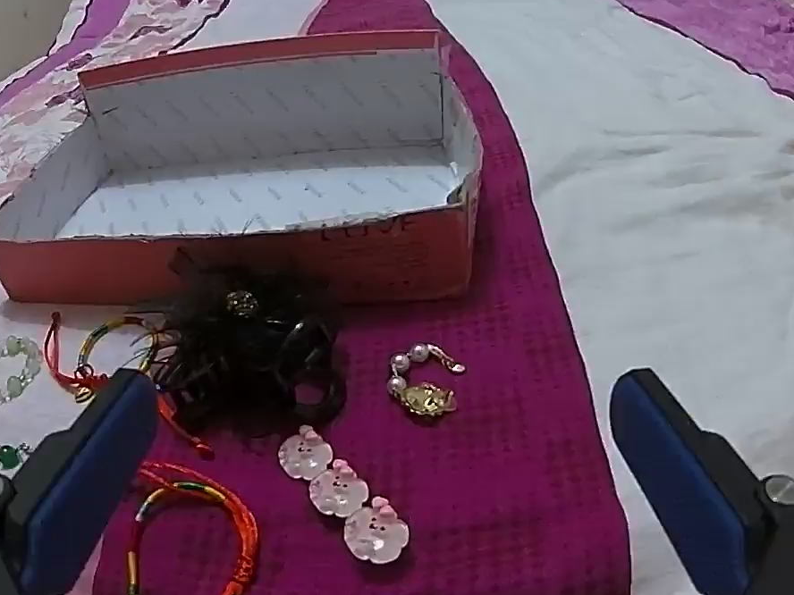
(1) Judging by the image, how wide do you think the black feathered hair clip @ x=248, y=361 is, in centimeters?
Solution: Close to 6.5 cm.
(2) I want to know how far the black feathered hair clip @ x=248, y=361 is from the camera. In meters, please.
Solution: Roughly 0.187 m from the viewpoint.
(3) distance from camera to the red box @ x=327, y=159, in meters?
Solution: 0.378 m from the camera.
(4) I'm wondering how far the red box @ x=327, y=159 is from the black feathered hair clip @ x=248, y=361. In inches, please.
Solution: About 8.3 in, straight-line.
